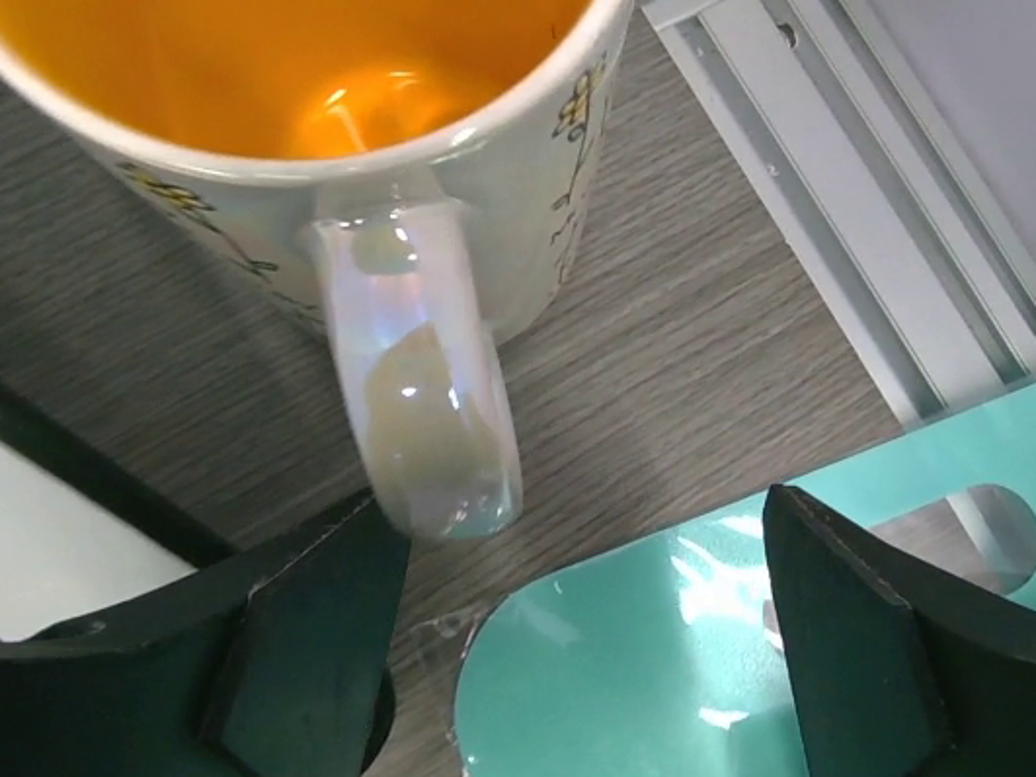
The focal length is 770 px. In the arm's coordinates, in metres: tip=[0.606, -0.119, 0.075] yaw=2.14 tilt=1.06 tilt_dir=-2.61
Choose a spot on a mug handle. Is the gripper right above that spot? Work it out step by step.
Mug handle: pixel (428, 416)
Where the gripper would land: (569, 518)
Error right in the image ≈ -0.023 m
Error up in the image ≈ 0.008 m
Image right, in the arm's axes = (cos(yaw), sin(yaw)) = (cos(2.14), sin(2.14)) = (-0.539, 0.842)
Image up, in the arm's axes = (-sin(yaw), cos(yaw)) = (-0.842, -0.539)
Move = error right · image right + error up · image up = -0.023 · (-0.539, 0.842) + 0.008 · (-0.842, -0.539) = (0.006, -0.024) m
New position = tip + move = (0.606, -0.119) + (0.006, -0.024) = (0.612, -0.143) m
Distance to move = √(0.006² + (-0.024)²) = 0.025 m
Lined up (within 0.02 m)? 0.025 ≥ 0.02, so no
